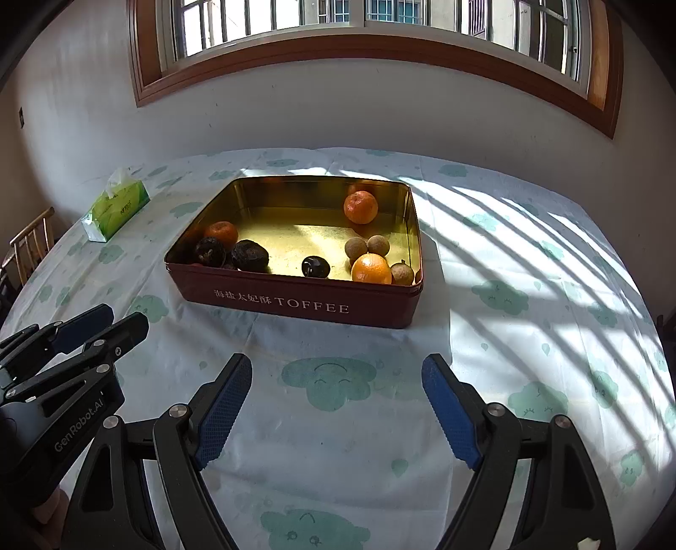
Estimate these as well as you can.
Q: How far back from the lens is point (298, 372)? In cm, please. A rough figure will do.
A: 19 cm
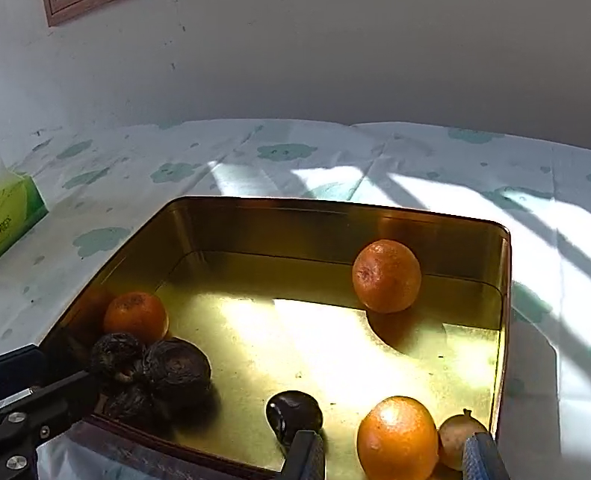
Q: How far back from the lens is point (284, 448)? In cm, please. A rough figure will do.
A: 21 cm
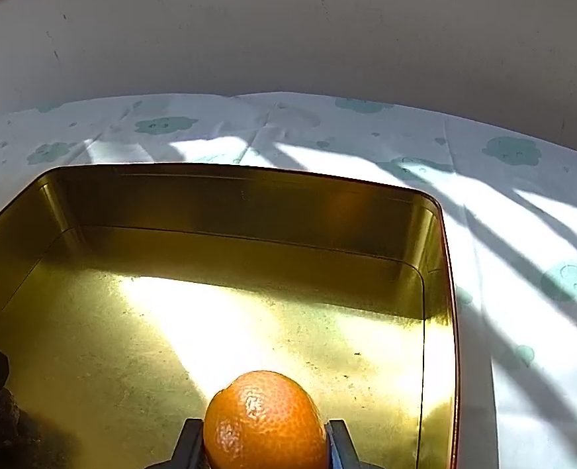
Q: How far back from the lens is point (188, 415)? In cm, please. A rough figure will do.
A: 15 cm
